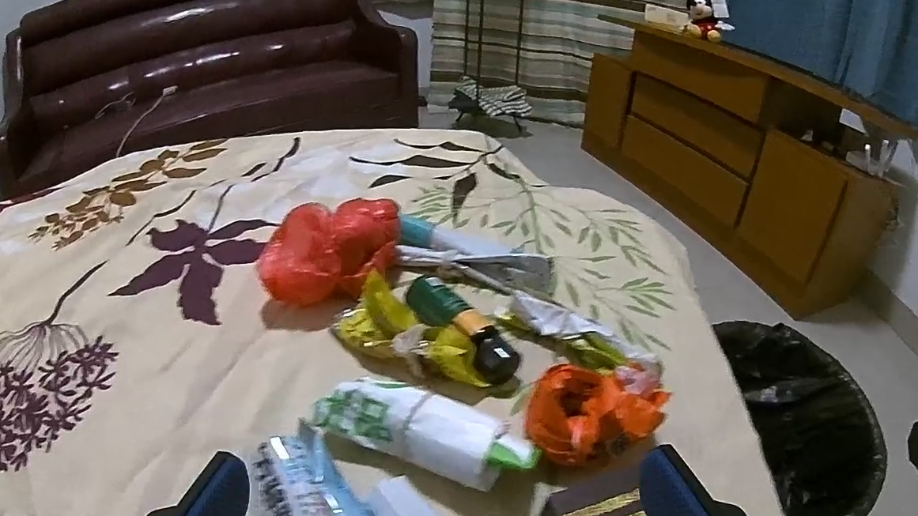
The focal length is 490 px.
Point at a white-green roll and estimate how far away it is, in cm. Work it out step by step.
Location: (428, 432)
Edge pixels: (413, 465), (440, 395)
Apparent size = sqrt((440 - 413)**2 + (465 - 395)**2) = 75 px
Physical size ~ 2.9 cm
Distance = focal length * physical size / apparent size = 490 * 2.9 / 75 = 18.9 cm
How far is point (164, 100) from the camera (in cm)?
168.5
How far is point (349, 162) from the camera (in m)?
0.462
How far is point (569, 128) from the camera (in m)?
2.396
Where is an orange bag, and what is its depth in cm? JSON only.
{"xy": [587, 412], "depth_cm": 18.4}
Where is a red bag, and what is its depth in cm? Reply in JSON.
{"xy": [330, 258], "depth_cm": 24.7}
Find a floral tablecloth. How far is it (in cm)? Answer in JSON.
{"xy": [41, 282], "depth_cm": 27.8}
